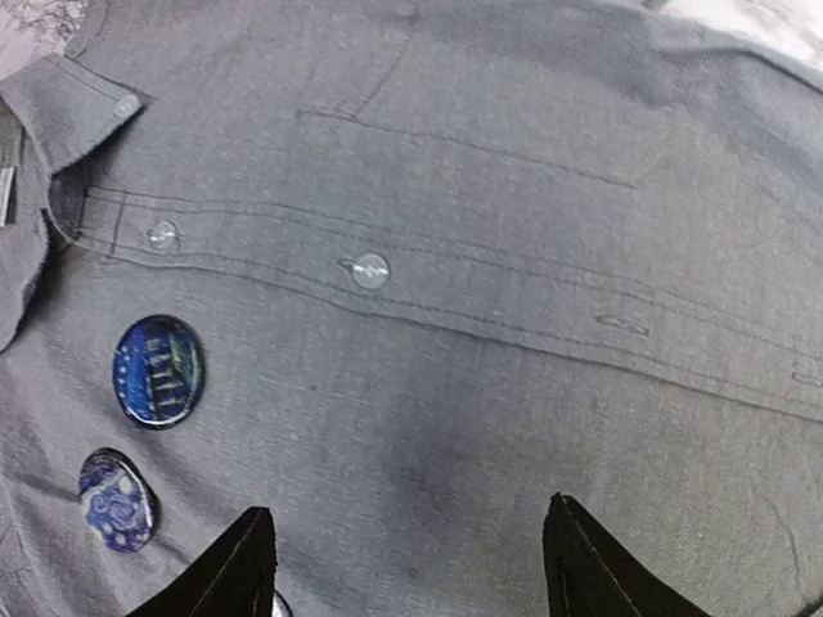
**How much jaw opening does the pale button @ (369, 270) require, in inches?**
approx. 0.5 inches

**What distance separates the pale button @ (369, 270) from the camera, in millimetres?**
approx. 147 millimetres

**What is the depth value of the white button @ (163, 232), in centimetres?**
approx. 16.4 centimetres

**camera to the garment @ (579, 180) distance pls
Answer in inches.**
approx. 5.8 inches

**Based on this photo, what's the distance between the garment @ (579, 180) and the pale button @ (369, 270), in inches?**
approx. 3.2 inches

